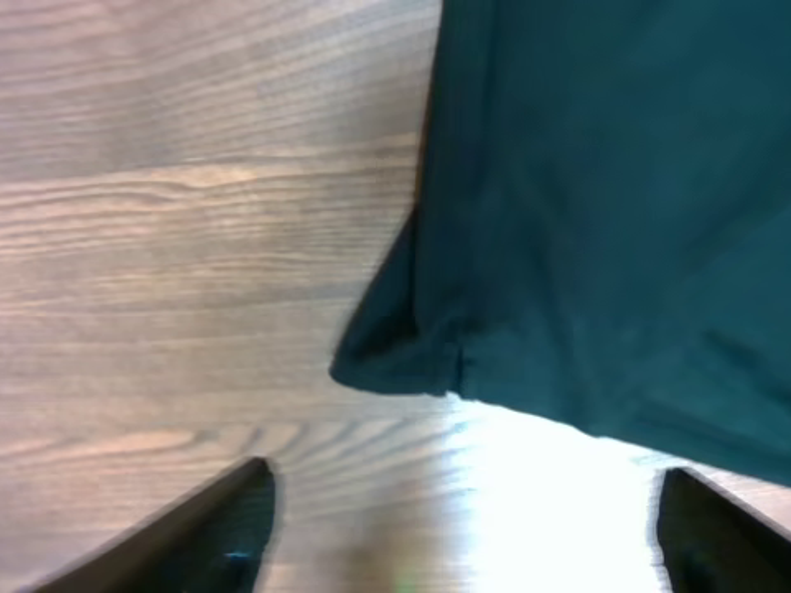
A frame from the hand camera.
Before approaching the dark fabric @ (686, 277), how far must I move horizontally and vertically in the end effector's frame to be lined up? Right by 11.3 cm and down by 4.1 cm.
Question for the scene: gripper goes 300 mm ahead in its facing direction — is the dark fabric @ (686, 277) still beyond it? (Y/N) N.
